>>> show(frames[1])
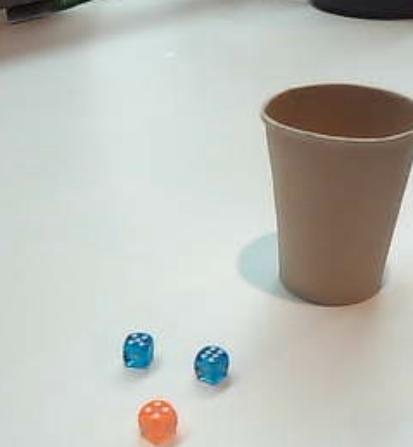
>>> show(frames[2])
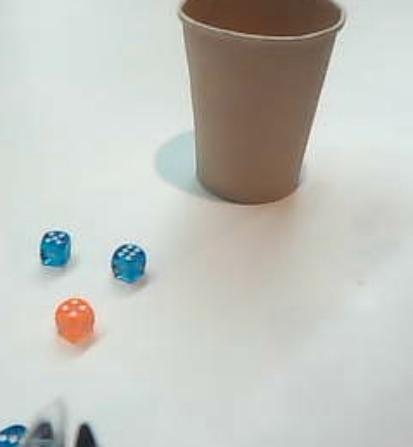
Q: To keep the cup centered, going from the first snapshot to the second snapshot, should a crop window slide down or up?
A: Up
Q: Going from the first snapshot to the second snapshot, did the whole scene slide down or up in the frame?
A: Up
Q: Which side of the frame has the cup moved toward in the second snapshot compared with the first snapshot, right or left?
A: Left
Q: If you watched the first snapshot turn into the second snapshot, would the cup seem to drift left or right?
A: Left
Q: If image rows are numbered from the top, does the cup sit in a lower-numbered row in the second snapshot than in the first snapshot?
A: Yes
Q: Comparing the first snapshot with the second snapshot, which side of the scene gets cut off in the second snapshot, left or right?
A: Left
